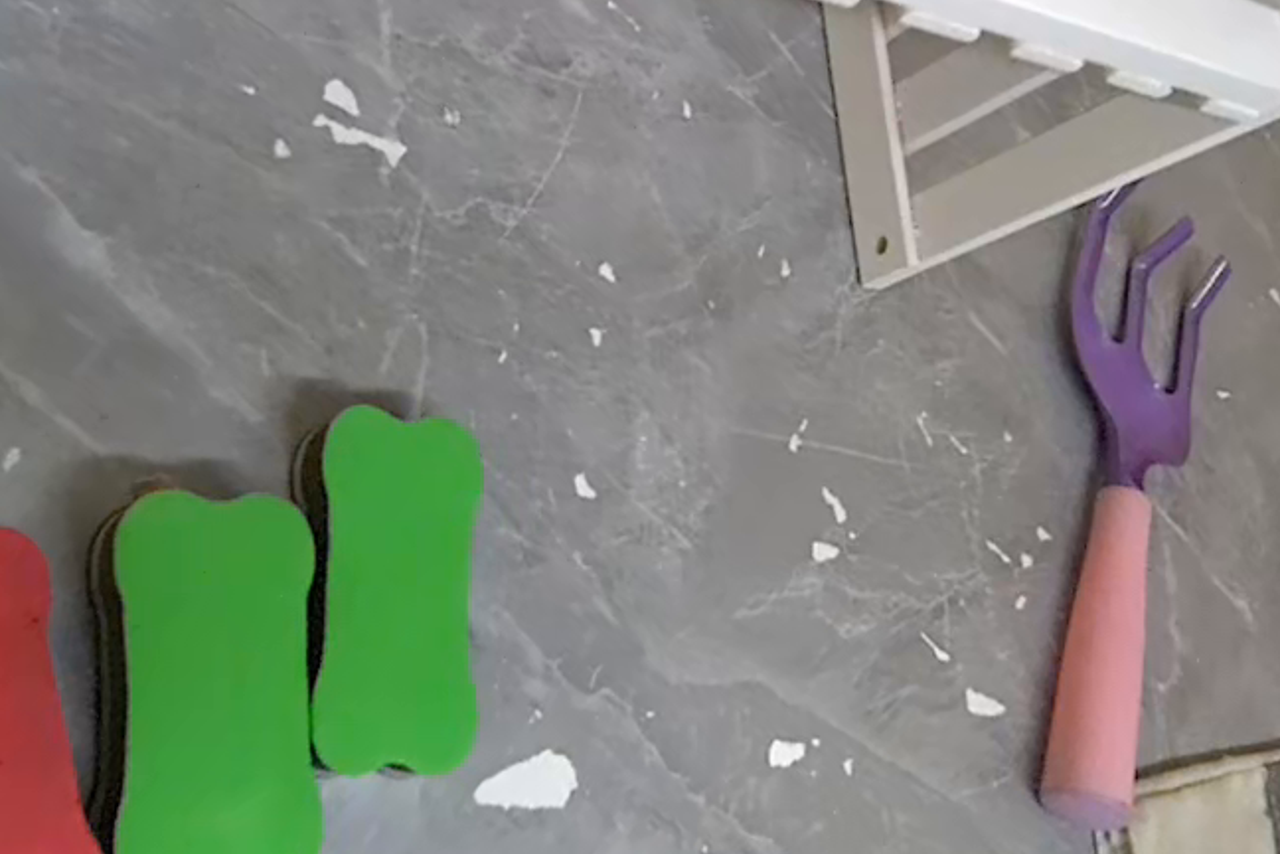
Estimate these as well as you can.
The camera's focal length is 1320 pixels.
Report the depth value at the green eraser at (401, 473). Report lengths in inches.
11.3 inches

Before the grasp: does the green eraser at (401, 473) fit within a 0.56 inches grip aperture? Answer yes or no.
no

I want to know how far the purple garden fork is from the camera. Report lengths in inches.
15.8 inches

